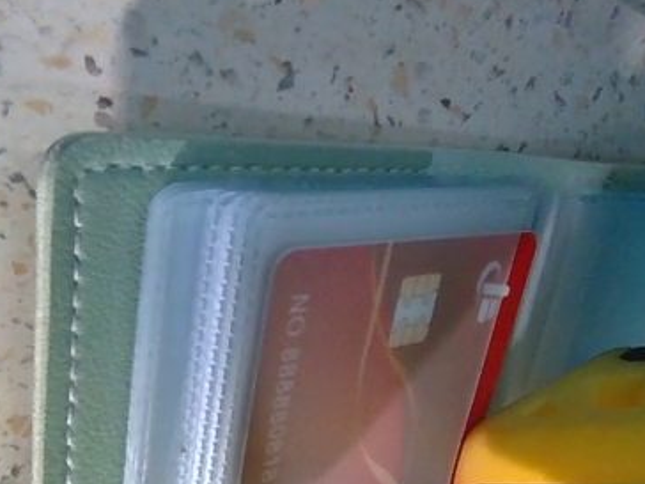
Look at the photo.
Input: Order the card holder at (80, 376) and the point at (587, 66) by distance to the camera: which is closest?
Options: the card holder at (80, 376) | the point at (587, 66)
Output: the card holder at (80, 376)
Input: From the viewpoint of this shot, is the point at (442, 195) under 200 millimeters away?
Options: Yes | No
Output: Yes
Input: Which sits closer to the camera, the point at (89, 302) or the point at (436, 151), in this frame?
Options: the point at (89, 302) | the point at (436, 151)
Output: the point at (89, 302)
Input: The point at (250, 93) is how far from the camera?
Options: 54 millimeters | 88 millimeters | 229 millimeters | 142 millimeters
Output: 88 millimeters
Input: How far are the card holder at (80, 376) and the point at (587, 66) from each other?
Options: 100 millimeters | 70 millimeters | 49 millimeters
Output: 100 millimeters
